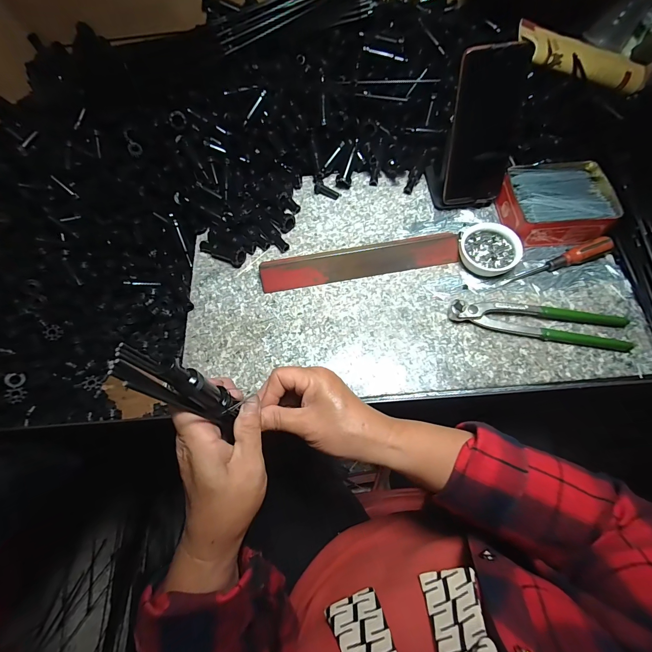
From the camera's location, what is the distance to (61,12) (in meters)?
0.516

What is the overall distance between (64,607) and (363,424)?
1324mm

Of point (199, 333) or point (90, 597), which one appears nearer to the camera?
point (199, 333)

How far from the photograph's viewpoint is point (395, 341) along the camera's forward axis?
39.9 cm

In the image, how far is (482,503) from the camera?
0.897 ft

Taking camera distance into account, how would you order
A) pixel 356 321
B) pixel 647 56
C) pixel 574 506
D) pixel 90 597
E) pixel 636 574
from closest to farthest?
1. pixel 636 574
2. pixel 574 506
3. pixel 356 321
4. pixel 647 56
5. pixel 90 597

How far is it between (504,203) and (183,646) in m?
0.567

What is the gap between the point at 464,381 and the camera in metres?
0.376

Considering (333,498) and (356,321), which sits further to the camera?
(333,498)

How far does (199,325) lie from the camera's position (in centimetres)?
42.3

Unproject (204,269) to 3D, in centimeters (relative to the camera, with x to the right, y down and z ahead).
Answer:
(-17.0, -7.9, 46.0)

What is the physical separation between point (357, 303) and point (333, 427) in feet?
0.643

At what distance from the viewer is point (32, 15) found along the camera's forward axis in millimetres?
519

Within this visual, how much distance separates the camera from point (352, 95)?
48.0cm

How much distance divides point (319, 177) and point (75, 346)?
40.5cm

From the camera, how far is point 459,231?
18.14 inches

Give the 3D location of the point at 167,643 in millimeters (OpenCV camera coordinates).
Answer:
(-111, 223, 232)

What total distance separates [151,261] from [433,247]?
393mm

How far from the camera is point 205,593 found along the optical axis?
232 millimetres

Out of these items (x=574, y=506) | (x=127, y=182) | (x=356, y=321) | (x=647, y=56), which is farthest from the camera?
(x=647, y=56)

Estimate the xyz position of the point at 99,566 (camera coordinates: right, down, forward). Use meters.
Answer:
(-0.701, 0.745, 1.021)

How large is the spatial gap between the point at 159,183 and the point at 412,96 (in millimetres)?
391

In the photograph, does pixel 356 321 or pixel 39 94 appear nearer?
pixel 356 321
